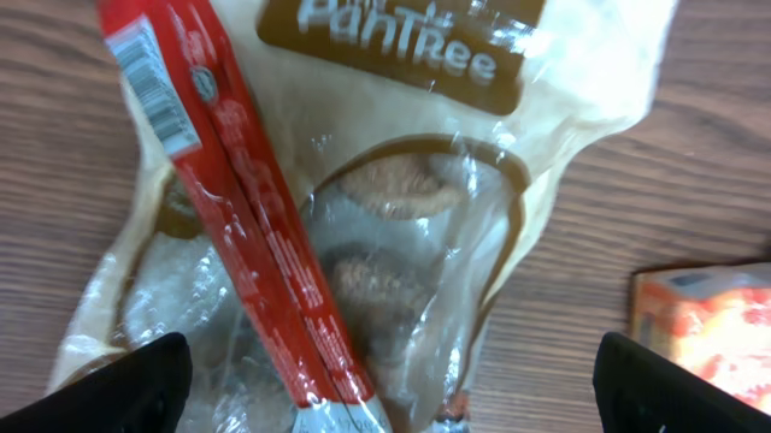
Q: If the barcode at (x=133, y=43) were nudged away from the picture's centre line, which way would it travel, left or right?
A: left
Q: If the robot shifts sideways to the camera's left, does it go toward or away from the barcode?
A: toward
